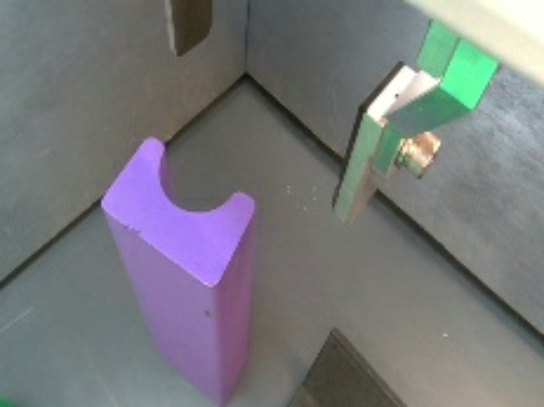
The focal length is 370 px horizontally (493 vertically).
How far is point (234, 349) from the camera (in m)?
0.21
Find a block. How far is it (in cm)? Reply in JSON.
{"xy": [189, 274], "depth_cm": 14.4}
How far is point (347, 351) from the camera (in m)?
0.24
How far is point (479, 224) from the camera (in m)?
0.29
